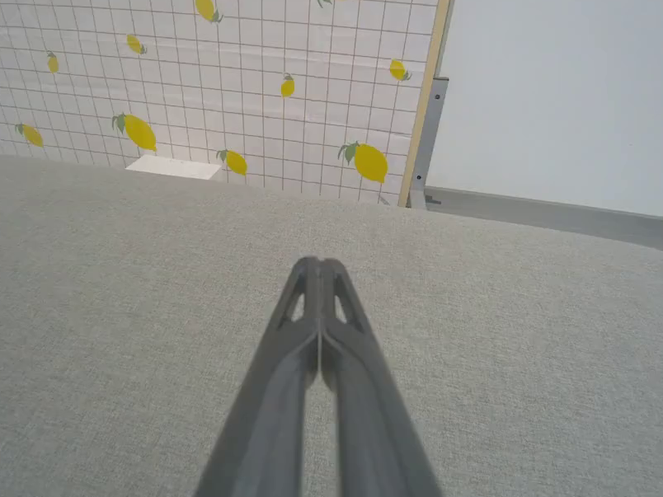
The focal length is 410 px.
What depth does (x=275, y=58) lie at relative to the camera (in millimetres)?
758

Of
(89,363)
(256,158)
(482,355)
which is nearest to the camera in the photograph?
(89,363)

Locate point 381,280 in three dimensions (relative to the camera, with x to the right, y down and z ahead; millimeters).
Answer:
(39, 25, 325)

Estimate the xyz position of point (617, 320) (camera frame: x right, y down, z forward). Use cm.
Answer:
(22.3, 5.6, 33.0)

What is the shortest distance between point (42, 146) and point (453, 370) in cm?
111.3

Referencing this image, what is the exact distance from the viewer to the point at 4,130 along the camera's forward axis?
946 mm

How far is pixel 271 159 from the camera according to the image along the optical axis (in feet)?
2.893

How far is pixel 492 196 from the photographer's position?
101.4cm

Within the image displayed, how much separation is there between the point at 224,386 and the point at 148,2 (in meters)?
0.800

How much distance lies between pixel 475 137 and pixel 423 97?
23.8cm

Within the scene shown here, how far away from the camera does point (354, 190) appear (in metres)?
0.884

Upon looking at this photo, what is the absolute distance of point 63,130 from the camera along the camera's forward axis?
920 millimetres

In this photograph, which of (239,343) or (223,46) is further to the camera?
(223,46)

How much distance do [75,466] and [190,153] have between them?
80.6cm

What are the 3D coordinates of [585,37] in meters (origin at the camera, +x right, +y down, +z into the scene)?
(0.495, -0.411, 0.791)

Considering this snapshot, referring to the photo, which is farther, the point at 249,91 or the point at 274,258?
the point at 249,91

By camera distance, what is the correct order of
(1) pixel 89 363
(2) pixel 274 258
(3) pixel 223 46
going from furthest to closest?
(3) pixel 223 46 > (2) pixel 274 258 > (1) pixel 89 363

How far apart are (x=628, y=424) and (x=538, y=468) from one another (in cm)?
7.5

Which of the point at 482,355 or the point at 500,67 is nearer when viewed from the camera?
the point at 482,355

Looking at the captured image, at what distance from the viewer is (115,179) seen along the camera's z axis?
1.389ft

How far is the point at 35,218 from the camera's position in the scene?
0.346 metres

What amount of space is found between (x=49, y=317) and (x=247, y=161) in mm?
681

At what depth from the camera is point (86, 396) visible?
8.58 inches
